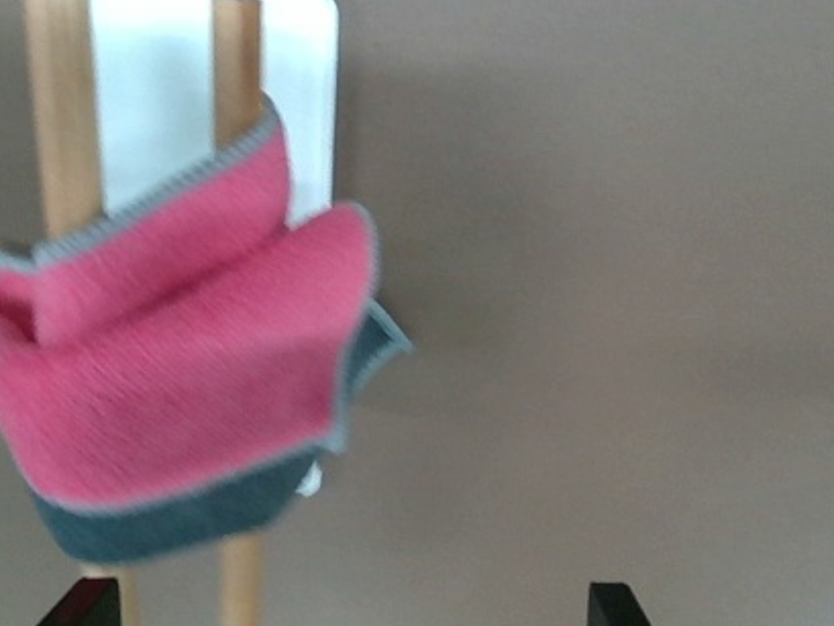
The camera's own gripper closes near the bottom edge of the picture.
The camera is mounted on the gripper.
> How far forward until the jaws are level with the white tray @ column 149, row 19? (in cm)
About 15.1 centimetres, forward only.
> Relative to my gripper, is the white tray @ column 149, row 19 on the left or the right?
That's left.
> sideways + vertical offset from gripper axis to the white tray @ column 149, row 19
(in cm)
Go 8.9 centimetres left and 15.7 centimetres up.
